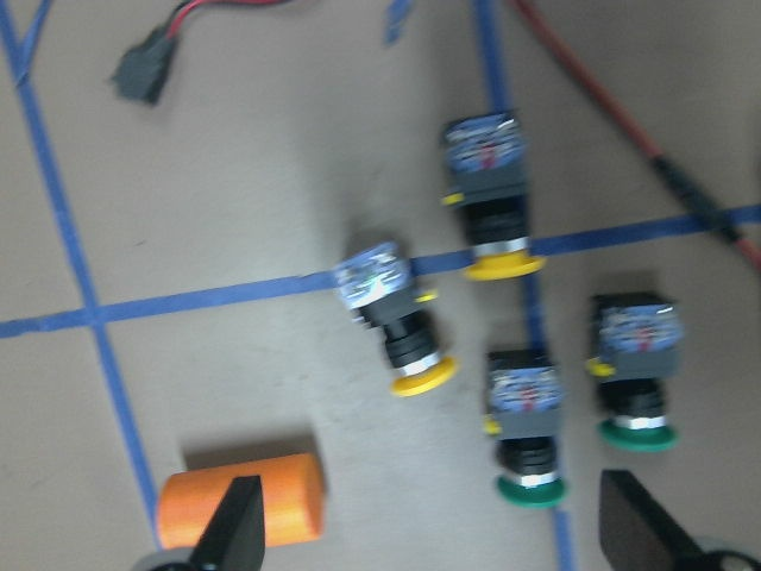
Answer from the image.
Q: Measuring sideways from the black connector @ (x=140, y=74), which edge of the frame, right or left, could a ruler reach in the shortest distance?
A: left
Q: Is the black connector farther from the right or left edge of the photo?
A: right
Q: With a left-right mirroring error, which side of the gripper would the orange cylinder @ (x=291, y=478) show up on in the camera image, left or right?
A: right
